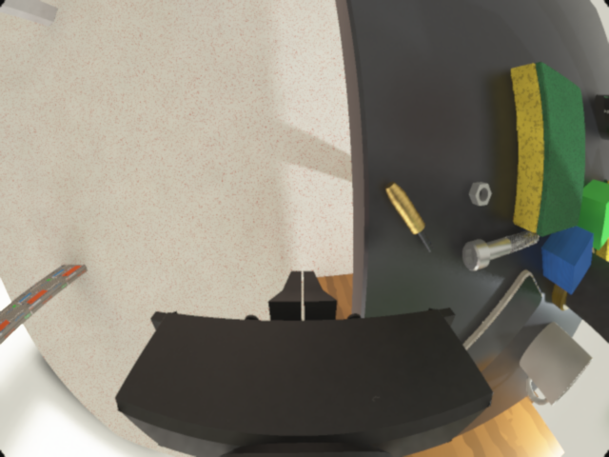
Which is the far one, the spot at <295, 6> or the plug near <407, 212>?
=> The spot at <295, 6>.
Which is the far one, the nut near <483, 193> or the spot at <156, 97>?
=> The spot at <156, 97>.
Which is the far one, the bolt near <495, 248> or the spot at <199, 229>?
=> The spot at <199, 229>.
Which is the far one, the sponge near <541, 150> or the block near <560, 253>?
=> The block.
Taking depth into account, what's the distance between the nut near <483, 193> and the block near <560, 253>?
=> 11.7 cm.
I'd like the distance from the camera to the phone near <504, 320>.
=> 14.5 cm.
